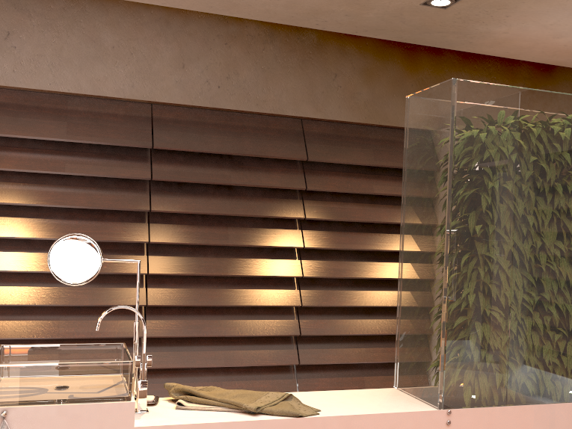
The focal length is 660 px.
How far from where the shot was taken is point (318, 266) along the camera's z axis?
434 cm

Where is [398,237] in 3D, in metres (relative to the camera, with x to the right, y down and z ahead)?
(0.77, 0.16, 4.54)

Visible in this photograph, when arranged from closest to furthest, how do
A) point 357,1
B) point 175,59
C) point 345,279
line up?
1. point 357,1
2. point 175,59
3. point 345,279

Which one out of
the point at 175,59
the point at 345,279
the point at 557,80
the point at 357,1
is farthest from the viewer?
the point at 557,80

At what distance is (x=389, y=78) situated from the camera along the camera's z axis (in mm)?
4571

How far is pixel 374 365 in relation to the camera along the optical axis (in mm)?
4514

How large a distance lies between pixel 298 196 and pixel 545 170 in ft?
6.75

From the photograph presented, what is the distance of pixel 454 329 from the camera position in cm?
238

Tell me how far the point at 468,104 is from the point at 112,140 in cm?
227

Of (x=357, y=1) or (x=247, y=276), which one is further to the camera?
(x=247, y=276)

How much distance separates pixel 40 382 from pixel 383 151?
10.0ft

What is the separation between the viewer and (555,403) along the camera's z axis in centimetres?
251

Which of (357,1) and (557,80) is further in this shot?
(557,80)

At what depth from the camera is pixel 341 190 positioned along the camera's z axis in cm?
436

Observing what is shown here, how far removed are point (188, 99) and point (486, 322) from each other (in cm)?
245

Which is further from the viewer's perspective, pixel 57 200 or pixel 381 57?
pixel 381 57

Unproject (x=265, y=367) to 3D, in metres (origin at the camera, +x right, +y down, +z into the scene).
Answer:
(-0.13, 0.99, 4.28)

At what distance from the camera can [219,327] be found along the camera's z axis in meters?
4.13

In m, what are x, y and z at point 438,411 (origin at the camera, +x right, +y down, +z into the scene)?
(0.55, 0.71, 2.36)

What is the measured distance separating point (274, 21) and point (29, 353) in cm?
255

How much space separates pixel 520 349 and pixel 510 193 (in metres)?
0.59

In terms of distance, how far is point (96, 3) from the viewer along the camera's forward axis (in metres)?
4.00

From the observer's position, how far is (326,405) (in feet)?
7.79
